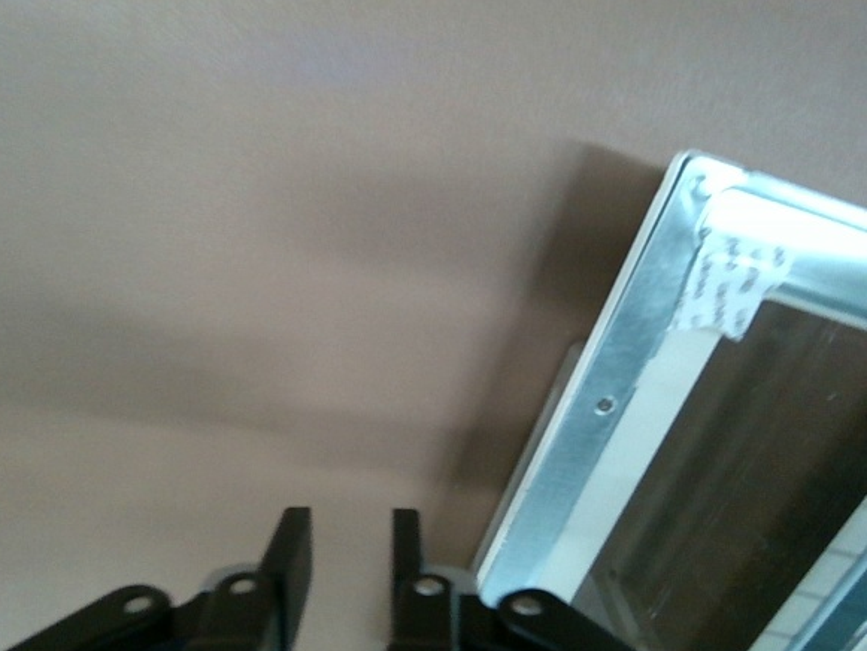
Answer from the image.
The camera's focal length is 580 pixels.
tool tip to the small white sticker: 141 mm
